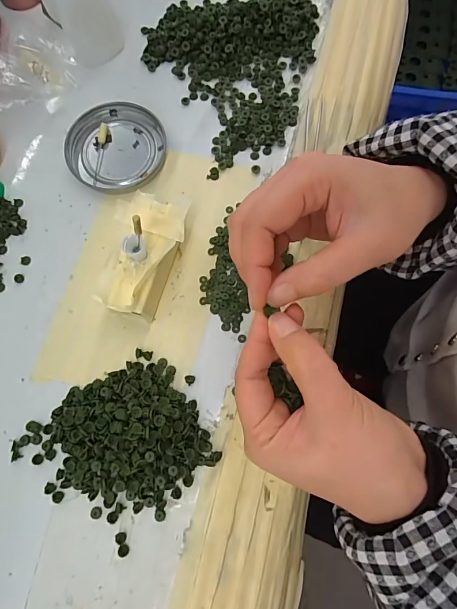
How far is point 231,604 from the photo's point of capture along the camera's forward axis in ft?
0.750

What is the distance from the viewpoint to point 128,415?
24.3 cm

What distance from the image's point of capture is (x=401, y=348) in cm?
41.6

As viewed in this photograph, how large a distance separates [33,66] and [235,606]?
0.430 m

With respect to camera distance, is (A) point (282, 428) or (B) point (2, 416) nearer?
(A) point (282, 428)

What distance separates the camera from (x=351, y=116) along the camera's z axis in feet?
0.987

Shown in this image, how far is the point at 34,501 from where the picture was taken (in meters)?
0.249

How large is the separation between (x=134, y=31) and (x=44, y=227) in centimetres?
19.6

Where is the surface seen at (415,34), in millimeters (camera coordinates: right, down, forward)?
(435, -629, 853)

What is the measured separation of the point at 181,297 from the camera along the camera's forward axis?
0.278 metres

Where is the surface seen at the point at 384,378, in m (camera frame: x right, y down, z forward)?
(0.169, 0.079, 0.409)

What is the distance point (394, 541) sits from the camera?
170 mm

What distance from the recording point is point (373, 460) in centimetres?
17.5

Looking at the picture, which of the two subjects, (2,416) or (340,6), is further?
(340,6)

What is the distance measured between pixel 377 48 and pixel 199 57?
0.498 ft

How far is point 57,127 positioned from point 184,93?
0.111 m

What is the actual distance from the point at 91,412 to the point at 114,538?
79mm

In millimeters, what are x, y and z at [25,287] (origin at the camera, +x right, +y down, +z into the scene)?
(-152, -13, 283)

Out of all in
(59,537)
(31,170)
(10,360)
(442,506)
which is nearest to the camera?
(442,506)

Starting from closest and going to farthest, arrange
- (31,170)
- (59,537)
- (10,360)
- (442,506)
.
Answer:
(442,506) < (59,537) < (10,360) < (31,170)

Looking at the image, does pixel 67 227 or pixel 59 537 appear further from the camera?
pixel 67 227

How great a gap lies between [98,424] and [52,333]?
0.251 ft

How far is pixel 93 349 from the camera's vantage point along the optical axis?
272mm
